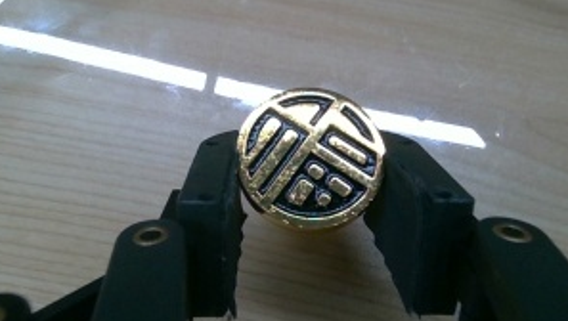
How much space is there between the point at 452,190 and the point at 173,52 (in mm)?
113

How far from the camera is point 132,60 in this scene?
149 mm

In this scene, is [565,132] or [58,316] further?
[565,132]

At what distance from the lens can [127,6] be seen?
15.8cm

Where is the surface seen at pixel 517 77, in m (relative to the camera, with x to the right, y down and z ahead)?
(0.082, -0.029, 0.147)

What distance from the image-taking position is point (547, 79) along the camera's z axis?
14.7 centimetres

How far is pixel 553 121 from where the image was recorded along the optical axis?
0.141 m

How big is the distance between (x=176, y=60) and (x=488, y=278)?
12.3 cm

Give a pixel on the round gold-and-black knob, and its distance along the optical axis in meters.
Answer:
(310,159), 0.090 meters

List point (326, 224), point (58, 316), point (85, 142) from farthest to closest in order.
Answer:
point (85, 142) > point (326, 224) > point (58, 316)

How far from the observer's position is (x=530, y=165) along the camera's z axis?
13.6 cm

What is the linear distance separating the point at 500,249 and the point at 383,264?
0.063 metres

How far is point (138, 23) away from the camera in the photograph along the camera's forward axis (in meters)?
0.155

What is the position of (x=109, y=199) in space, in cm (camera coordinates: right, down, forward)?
(-5.5, 1.2, 13.1)

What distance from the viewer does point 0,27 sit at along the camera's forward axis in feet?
0.505

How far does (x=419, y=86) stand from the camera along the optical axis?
14.6cm

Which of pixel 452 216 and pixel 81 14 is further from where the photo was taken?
pixel 81 14

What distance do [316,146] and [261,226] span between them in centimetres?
4.6
